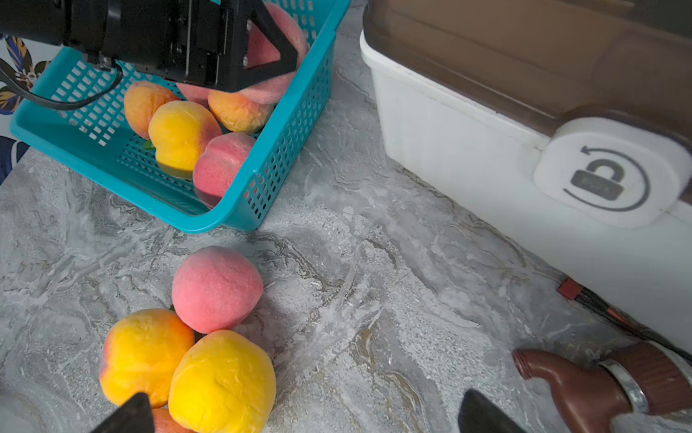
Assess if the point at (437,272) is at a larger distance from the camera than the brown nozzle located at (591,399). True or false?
True

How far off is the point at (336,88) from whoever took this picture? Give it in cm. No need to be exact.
39 cm

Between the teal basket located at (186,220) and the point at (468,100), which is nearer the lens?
The point at (468,100)

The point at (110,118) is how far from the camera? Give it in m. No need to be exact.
0.41 m

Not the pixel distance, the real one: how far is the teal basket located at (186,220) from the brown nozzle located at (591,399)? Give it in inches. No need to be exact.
12 in

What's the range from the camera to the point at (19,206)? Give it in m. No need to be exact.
0.42 m

